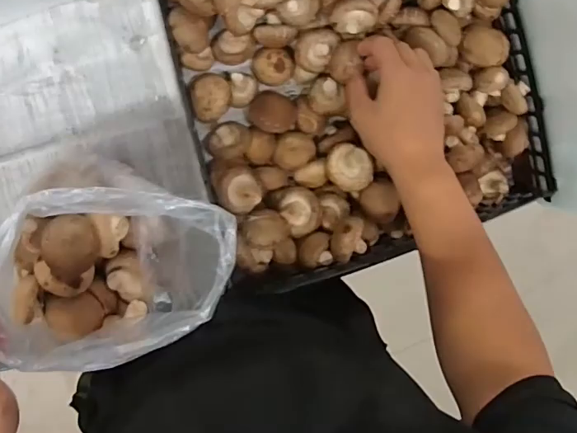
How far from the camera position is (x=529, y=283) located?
1.58 m

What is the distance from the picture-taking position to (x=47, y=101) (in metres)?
0.48

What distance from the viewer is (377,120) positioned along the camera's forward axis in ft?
1.45

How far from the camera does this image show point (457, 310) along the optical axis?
397 mm

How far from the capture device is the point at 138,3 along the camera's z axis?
0.49 metres

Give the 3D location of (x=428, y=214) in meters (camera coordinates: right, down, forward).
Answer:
(0.120, 0.000, 0.425)

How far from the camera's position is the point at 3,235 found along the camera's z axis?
0.27m

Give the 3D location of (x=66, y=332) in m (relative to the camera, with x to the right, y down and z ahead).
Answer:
(-0.183, 0.101, 0.389)

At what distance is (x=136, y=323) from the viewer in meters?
0.34

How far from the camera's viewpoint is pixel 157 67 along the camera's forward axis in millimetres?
510

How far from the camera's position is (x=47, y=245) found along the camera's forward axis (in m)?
0.35
